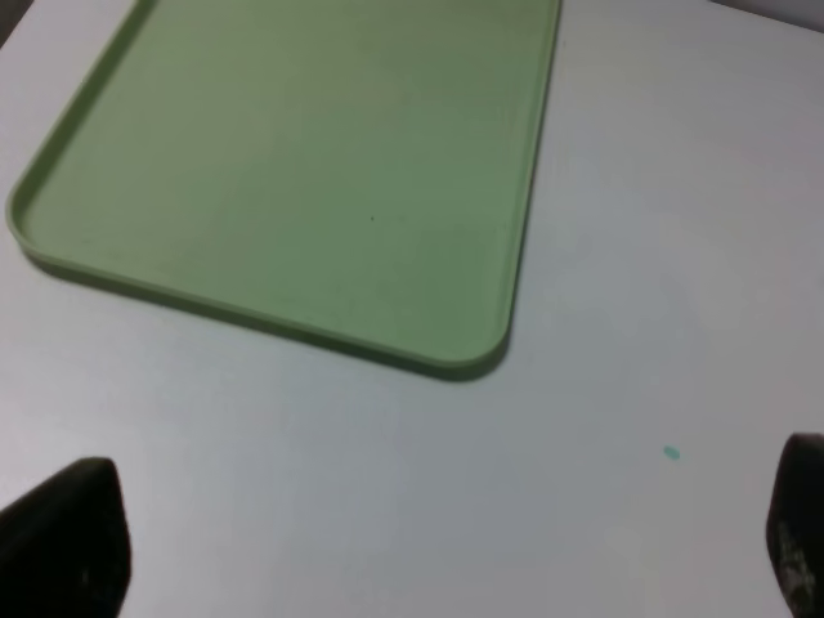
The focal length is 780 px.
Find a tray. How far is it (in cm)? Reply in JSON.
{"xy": [296, 168], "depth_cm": 43.8}
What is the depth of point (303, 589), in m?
0.323
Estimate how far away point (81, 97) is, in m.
0.437
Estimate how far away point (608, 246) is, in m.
0.443
